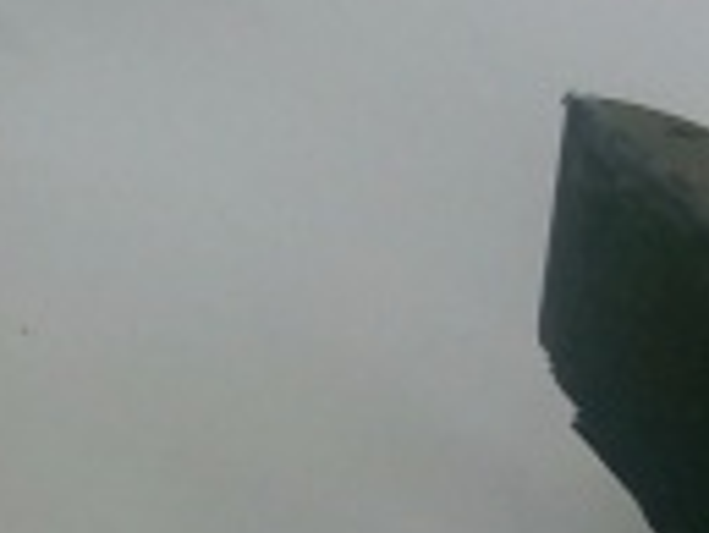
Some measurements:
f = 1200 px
Input: For this image, determine the depth of the point at (596, 52). Measure in m.
Output: Close to 0.346 m.
Input: Could you figure out which of the point at (338, 398) and the point at (255, 79) is farther away?
Output: I'd go with the point at (255, 79).
Input: the camera and the point at (349, 90) more than 0.2 m apart? Yes or no?
Output: Yes.
Input: Estimate depth: the point at (354, 200). Measure in m.
Output: It's roughly 0.293 m from the lens.
Input: How far would I have to move to get from the point at (338, 398) to the point at (327, 293) in a straight line, in m?
Output: Approximately 0.029 m.
